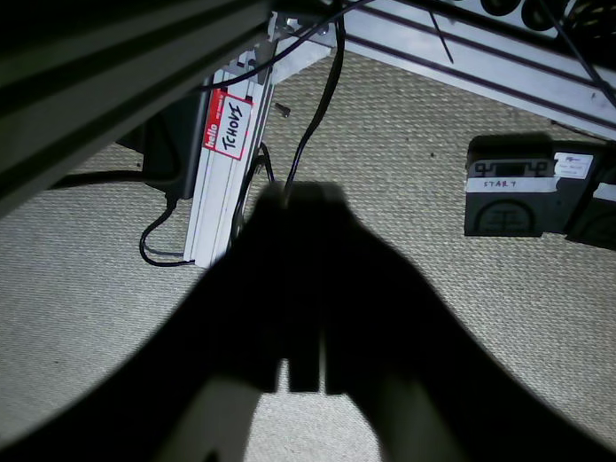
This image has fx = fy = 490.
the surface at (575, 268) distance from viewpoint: 685 mm
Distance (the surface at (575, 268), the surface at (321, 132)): 409 mm
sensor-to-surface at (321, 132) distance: 664 mm
